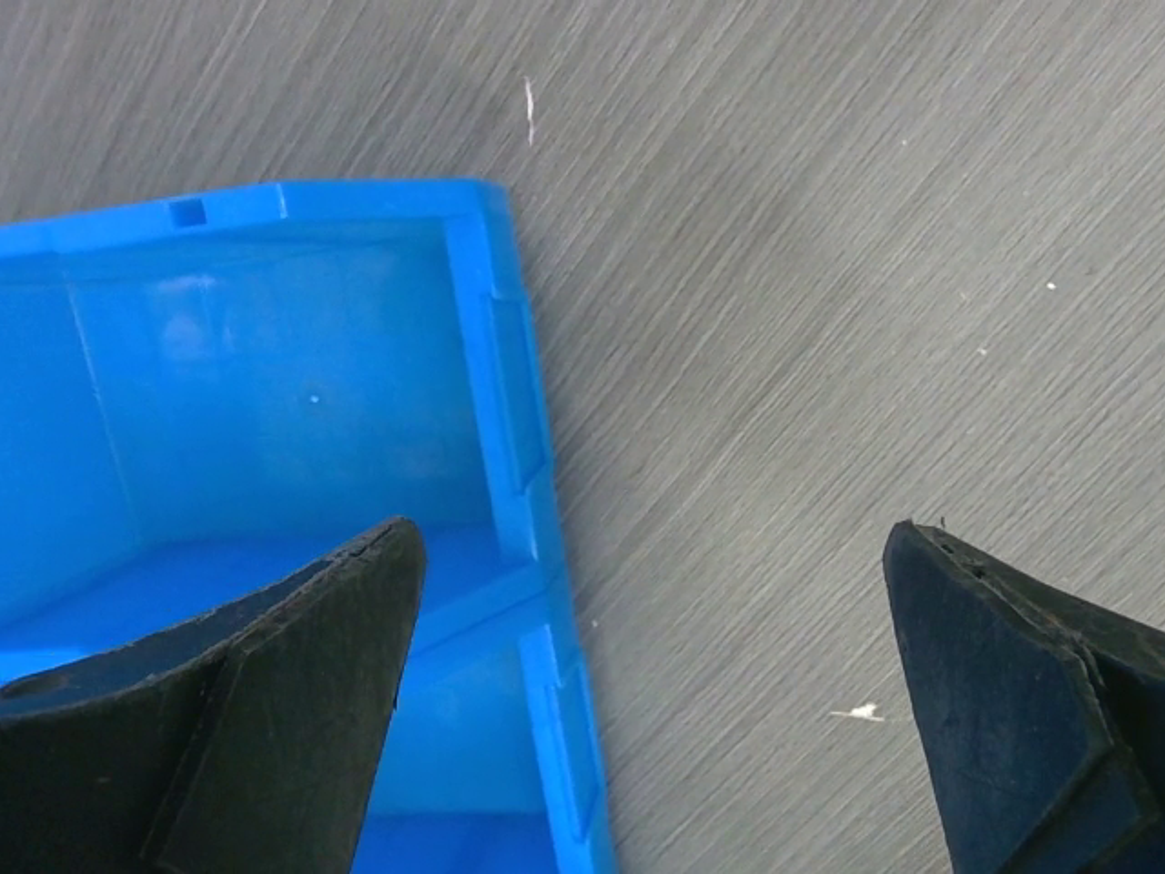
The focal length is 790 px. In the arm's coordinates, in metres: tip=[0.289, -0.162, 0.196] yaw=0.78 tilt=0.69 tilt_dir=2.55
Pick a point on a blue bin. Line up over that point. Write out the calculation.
Blue bin: at (222, 372)
Spot straight below the gripper: (742, 396)
Offset right in the image ≈ -0.236 m
Offset up in the image ≈ 0.007 m
Image right, in the arm's axes = (cos(yaw), sin(yaw)) = (cos(0.78), sin(0.78)) = (0.711, 0.703)
Image up, in the arm's axes = (-sin(yaw), cos(yaw)) = (-0.703, 0.711)
Move = offset right · image right + offset up · image up = -0.236 · (0.711, 0.703) + 0.007 · (-0.703, 0.711) = (-0.173, -0.161) m
Target = tip + move = (0.289, -0.162) + (-0.173, -0.161) = (0.116, -0.323) m
Distance to move = √((-0.173)² + (-0.161)²) = 0.236 m
Lined up to begin with (within 0.02 m)? 0.236 ≥ 0.02, so no
